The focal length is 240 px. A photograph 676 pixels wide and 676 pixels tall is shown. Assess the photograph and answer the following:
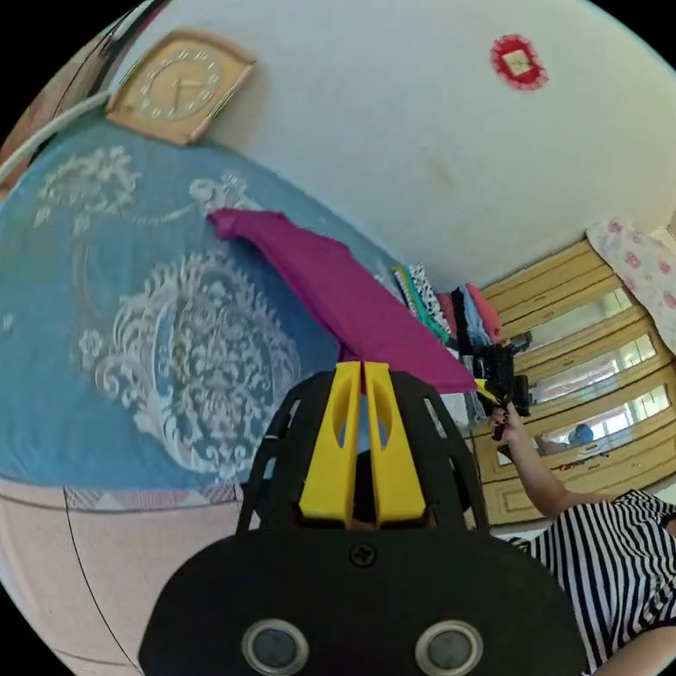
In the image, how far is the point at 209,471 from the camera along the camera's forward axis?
294mm

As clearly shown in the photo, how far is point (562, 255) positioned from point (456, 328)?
114.5cm

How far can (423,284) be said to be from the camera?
1182 mm

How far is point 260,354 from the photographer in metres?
0.462

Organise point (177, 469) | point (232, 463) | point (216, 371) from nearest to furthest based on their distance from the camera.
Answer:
point (177, 469), point (232, 463), point (216, 371)

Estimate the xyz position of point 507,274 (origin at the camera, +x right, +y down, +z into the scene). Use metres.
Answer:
(1.335, -0.558, 1.620)

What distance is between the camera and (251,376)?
0.425 meters

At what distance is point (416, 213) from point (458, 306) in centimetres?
65.4

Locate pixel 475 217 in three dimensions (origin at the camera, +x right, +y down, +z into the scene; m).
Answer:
(0.734, -0.701, 1.125)

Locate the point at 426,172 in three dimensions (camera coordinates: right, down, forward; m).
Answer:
(0.361, -0.744, 0.890)

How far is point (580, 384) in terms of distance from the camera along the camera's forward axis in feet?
3.595

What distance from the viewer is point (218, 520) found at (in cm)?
61.2

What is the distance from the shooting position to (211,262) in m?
0.471

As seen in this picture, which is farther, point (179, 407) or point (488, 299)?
point (488, 299)

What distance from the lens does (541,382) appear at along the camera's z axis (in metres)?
1.309

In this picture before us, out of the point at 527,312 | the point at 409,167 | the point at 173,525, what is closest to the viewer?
the point at 173,525

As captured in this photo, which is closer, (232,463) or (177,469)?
(177,469)

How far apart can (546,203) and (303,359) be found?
164.5 centimetres

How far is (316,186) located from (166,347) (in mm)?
882

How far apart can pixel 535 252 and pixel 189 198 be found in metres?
2.073

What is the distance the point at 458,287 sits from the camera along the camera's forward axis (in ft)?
4.826

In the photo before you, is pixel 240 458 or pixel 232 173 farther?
pixel 232 173

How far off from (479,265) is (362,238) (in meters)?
0.950
